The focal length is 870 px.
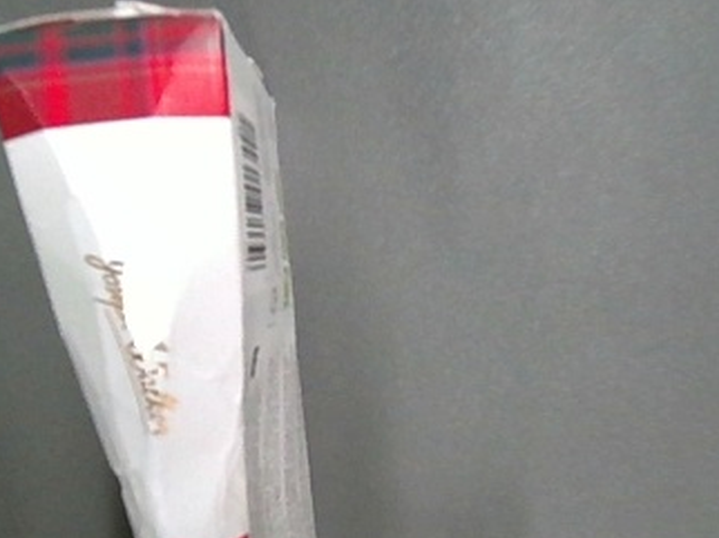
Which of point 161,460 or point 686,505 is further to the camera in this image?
point 686,505

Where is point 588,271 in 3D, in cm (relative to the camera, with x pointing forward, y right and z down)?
(25.5, 6.9, 0.1)

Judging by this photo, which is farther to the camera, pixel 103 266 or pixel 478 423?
pixel 478 423

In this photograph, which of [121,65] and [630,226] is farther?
[630,226]

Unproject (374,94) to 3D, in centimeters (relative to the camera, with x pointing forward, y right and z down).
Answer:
(25.6, 0.5, -4.9)

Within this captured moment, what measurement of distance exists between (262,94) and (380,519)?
0.126m

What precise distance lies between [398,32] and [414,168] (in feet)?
0.126

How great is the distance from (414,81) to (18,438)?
15.4 centimetres

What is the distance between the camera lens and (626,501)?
0.256 m

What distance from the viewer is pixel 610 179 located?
25.5 cm

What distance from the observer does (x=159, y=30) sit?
0.157 meters

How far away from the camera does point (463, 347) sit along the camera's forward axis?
0.256m

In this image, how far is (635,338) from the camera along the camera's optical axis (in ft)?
0.837

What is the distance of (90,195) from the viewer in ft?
0.498

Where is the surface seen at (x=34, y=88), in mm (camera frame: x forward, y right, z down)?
(155, -53, -29)

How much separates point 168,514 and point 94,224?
50mm

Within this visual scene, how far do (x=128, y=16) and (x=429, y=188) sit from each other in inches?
4.62

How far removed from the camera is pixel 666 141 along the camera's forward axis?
254 millimetres

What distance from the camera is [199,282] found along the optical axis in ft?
0.502

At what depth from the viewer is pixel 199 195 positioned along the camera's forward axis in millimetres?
155

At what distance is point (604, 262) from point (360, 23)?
9.9 centimetres
